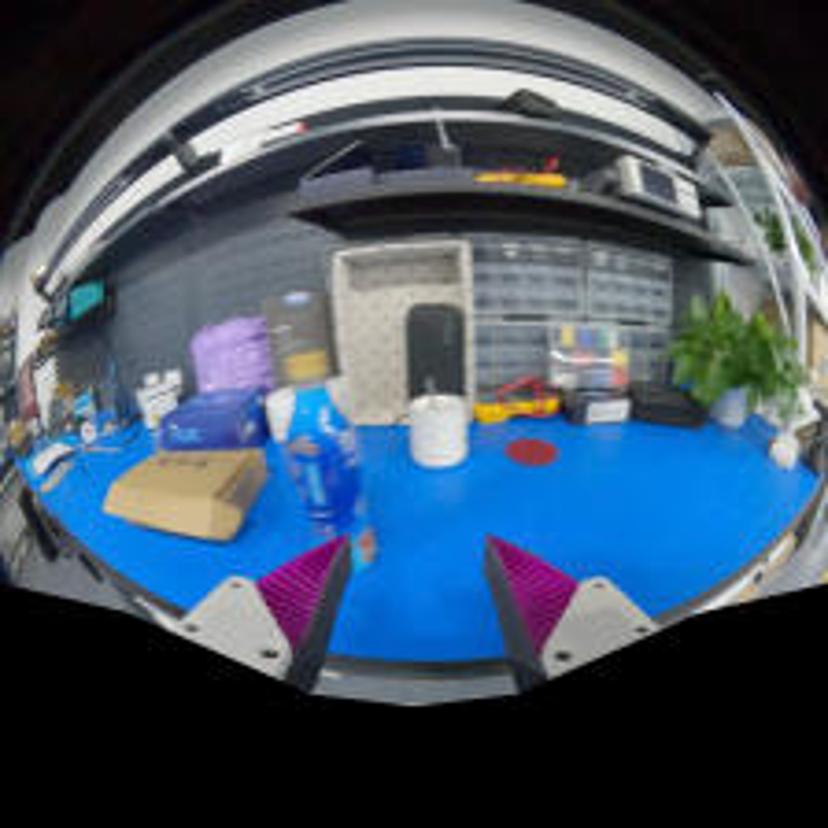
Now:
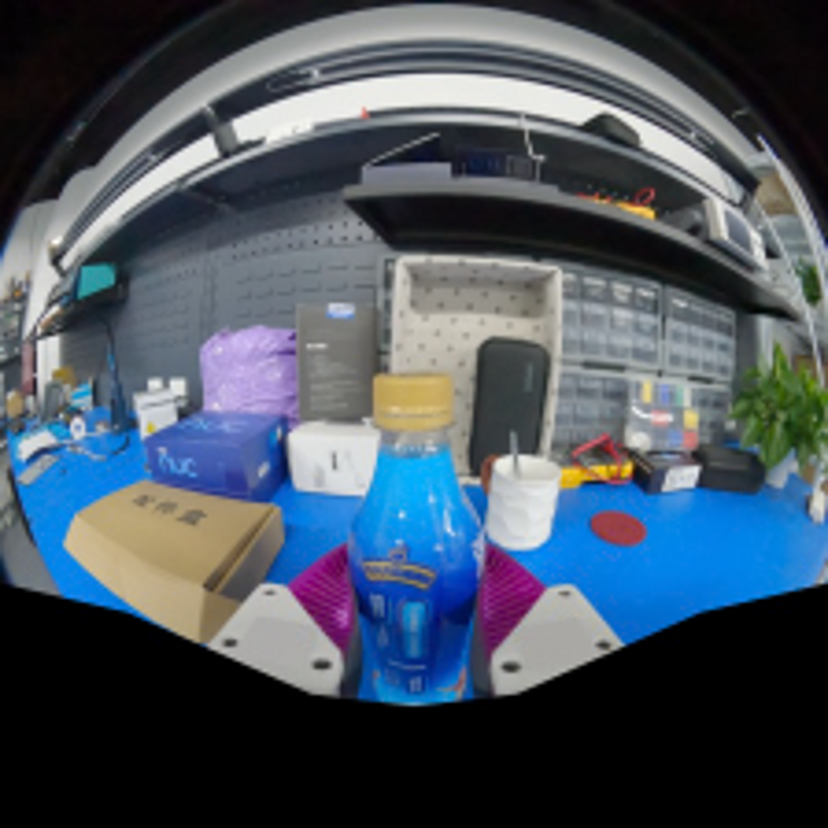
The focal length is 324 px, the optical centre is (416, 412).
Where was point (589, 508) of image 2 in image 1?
[511, 436]
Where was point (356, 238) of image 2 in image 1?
[309, 232]
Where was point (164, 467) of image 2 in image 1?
[175, 439]
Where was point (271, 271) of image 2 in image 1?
[242, 268]
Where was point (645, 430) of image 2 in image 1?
[568, 370]
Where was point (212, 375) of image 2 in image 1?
[203, 362]
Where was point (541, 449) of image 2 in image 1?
[464, 390]
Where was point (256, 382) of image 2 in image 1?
[239, 363]
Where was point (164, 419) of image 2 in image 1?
[166, 406]
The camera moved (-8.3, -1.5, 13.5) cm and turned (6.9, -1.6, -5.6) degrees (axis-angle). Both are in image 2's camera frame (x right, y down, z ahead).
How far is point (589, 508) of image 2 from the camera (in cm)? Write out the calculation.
Same point in image 1: (511, 436)
Lens distortion: too large to triangulate
Estimated depth ≈ 42.0 cm
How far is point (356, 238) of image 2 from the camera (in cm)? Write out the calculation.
Same point in image 1: (309, 232)
Lens distortion: too large to triangulate
Estimated depth ≈ 67.4 cm
